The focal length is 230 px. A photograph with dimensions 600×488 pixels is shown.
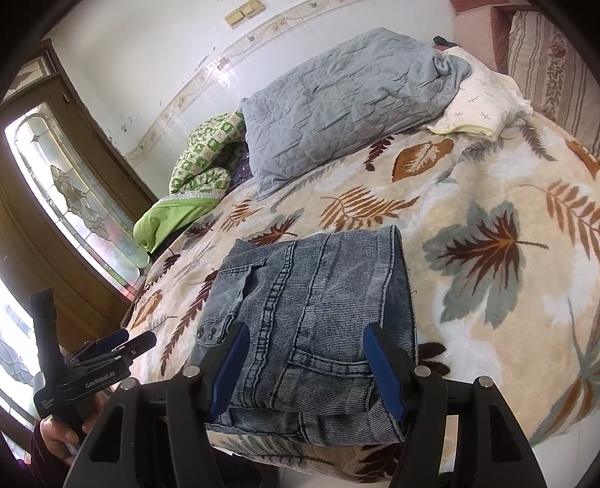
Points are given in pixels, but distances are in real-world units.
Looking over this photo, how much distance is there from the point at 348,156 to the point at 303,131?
12.3cm

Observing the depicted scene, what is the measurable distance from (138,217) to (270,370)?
1.325 m

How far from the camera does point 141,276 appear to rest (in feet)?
3.343

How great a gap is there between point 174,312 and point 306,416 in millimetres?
379

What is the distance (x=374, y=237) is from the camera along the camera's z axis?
0.208 m

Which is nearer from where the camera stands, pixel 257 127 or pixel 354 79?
pixel 354 79

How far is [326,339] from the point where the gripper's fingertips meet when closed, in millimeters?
46

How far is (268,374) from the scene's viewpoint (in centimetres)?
16.0

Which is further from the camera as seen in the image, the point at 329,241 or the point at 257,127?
the point at 257,127

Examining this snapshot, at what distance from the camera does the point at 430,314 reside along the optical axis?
0.170 metres

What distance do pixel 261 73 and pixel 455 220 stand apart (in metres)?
0.974

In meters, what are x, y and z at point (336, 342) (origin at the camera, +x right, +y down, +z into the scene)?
(0.024, 0.058, 0.164)

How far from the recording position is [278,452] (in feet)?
0.559

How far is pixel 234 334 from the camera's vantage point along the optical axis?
102 millimetres

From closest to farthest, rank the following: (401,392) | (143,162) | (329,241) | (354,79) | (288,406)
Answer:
(401,392)
(288,406)
(329,241)
(354,79)
(143,162)

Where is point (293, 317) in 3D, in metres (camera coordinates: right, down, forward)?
(-0.010, 0.044, 0.190)

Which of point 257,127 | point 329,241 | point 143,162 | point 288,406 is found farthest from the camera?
point 143,162

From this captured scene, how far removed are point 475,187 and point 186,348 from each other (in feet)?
1.547

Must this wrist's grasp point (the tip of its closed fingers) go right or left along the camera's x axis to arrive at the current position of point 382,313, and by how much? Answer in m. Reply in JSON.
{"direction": "right", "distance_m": 0.055}

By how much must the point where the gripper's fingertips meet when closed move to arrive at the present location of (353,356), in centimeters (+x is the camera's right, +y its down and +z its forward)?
(3.4, 2.9, 2.4)

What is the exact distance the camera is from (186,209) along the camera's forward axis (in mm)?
683

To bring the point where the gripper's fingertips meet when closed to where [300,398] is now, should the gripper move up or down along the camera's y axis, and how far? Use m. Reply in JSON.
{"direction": "down", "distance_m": 0.055}

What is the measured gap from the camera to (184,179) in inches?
27.25

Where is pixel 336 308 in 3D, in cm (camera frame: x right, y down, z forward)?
(2.5, 3.4, 17.9)

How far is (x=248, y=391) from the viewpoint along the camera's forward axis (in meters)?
0.150

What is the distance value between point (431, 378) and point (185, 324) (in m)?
0.395

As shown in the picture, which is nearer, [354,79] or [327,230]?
[327,230]
